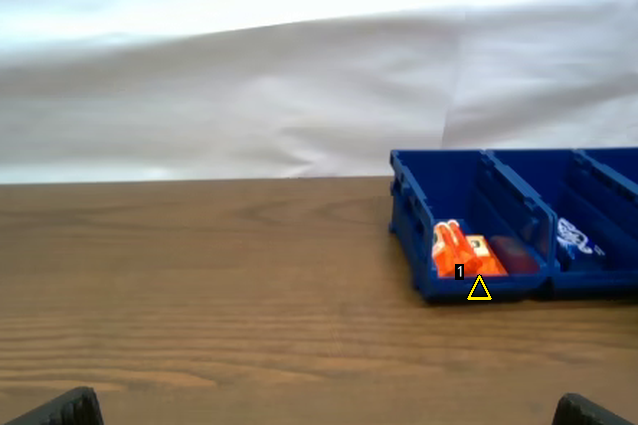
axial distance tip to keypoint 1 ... 256 millimetres
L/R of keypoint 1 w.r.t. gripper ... right
